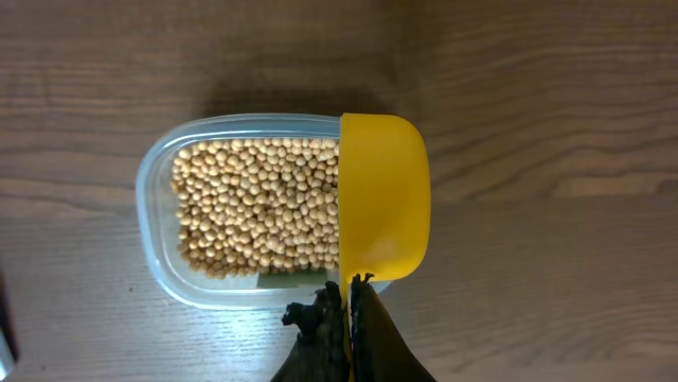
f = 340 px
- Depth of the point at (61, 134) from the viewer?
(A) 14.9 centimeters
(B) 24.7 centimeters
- B
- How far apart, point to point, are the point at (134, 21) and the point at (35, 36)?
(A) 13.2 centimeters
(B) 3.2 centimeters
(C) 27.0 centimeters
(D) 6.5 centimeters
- D
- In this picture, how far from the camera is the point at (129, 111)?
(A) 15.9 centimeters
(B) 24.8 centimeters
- B
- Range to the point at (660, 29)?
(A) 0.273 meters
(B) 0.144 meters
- A
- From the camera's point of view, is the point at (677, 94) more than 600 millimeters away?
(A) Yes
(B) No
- B
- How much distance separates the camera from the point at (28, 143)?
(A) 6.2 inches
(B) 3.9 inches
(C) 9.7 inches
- C
